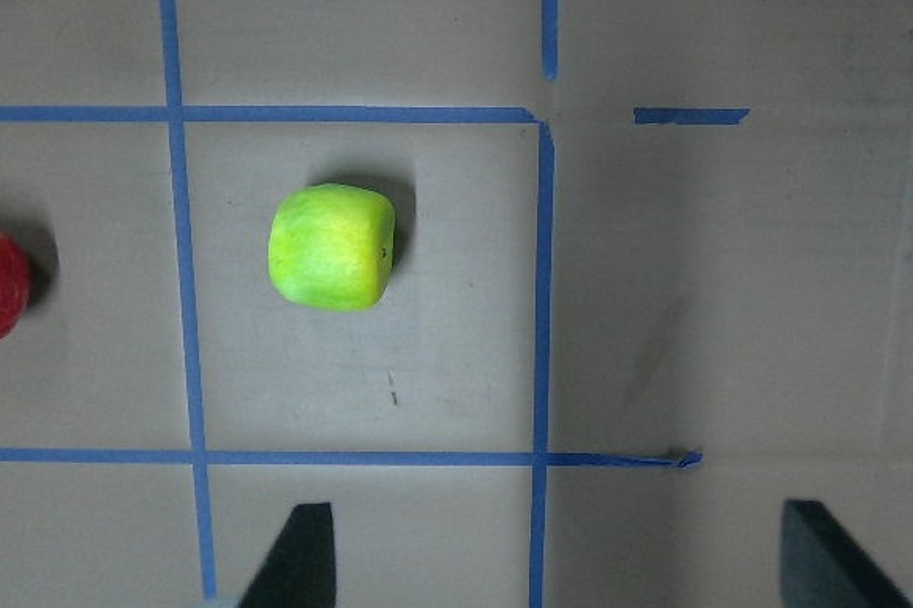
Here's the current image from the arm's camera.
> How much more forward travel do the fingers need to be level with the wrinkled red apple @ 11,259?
Approximately 30.5 centimetres.
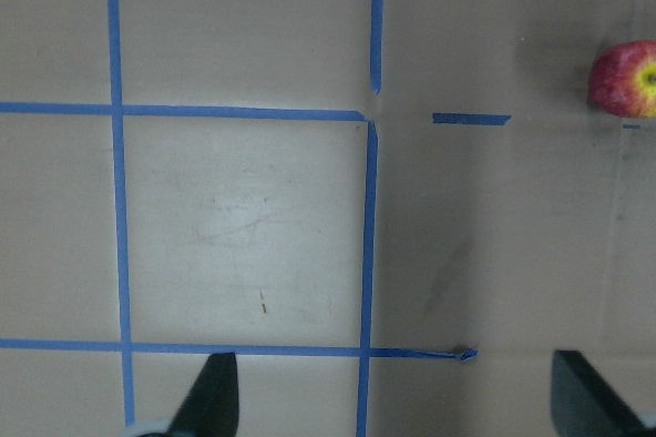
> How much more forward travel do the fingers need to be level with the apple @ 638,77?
Approximately 27.4 centimetres.
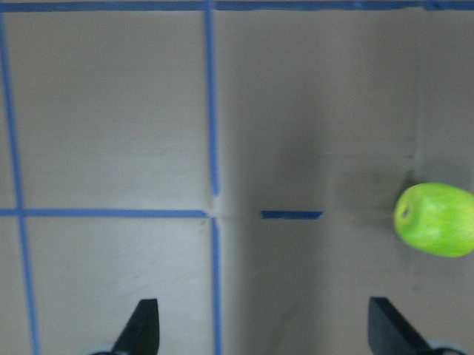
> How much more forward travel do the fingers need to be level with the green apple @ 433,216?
Approximately 17.8 centimetres.
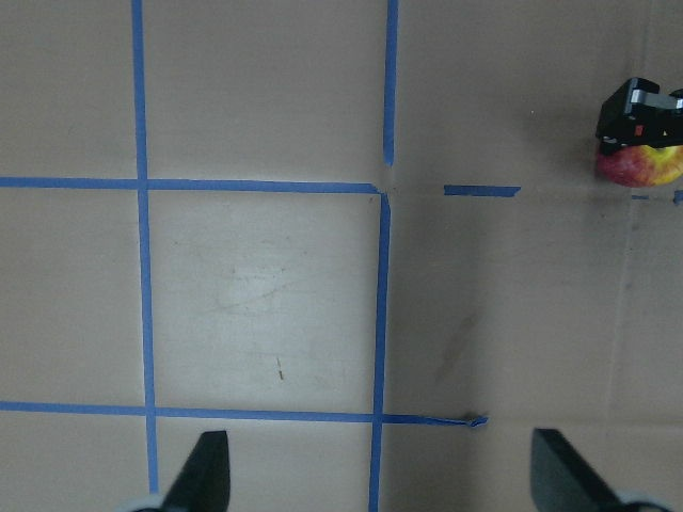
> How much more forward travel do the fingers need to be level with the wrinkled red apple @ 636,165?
Approximately 27.1 centimetres.
